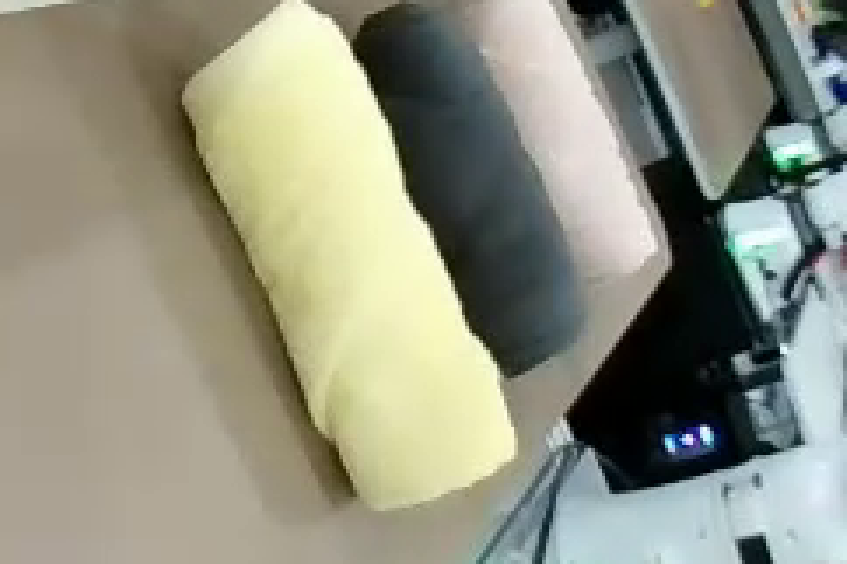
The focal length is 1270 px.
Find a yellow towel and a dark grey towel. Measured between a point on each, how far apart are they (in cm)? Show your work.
Yellow towel: at (295, 145), depth: about 52.9 cm
Dark grey towel: at (474, 180), depth: about 66.2 cm
Offset across the image: about 10.0 cm
Depth offset = 66.2 - 52.9 = 13.3 cm
Distance = sqrt(offset across the image^2 + depth offset^2) = sqrt(10.0^2 + 13.3^2) = 16.6 cm
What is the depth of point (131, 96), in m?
0.535
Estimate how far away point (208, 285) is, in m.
0.533
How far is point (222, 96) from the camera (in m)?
0.535
